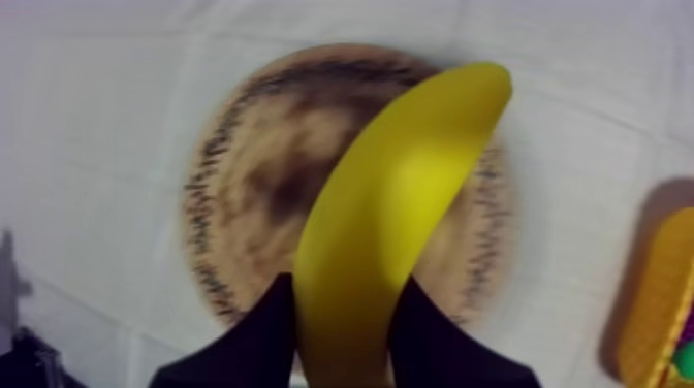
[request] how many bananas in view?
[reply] Just one.
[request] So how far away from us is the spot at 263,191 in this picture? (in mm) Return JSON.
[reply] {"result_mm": 365}
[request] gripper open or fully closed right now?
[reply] It's not fully closed, the fingers are apart with a yellow banana between them.
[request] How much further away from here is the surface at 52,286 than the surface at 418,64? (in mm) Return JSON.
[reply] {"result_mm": 82}
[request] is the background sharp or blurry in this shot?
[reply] It's blurry, with soft edges on most things in the background.
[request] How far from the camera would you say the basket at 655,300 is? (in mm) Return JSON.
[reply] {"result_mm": 275}
